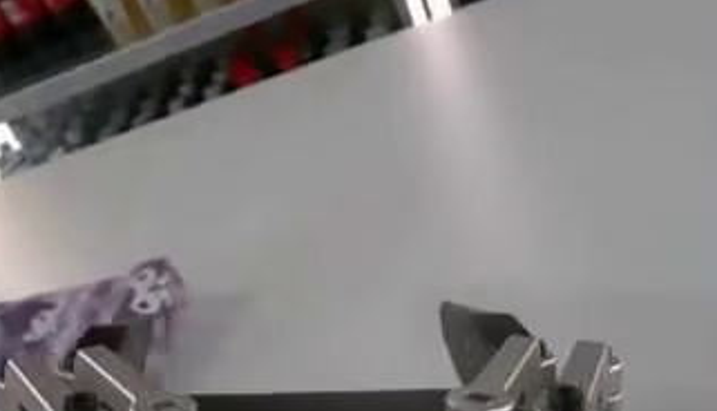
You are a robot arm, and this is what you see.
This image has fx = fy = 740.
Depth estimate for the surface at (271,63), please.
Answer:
The range from the camera to the surface at (271,63) is 116.0 cm.
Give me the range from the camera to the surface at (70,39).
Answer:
The camera sees the surface at (70,39) at a depth of 112.4 cm.
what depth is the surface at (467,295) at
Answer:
The distance between the lens and the surface at (467,295) is 30.4 cm.
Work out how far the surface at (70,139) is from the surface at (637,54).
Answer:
The 3D distance between the surface at (70,139) and the surface at (637,54) comes to 108.8 cm.
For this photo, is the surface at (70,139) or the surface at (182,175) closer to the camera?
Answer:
Weighing the surface at (70,139) against the surface at (182,175) for camera distance, the nearer is the surface at (182,175).
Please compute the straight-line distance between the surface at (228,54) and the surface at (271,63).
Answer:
A straight line from the surface at (228,54) to the surface at (271,63) would be 17.2 cm long.
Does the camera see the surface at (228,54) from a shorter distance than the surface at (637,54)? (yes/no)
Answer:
no
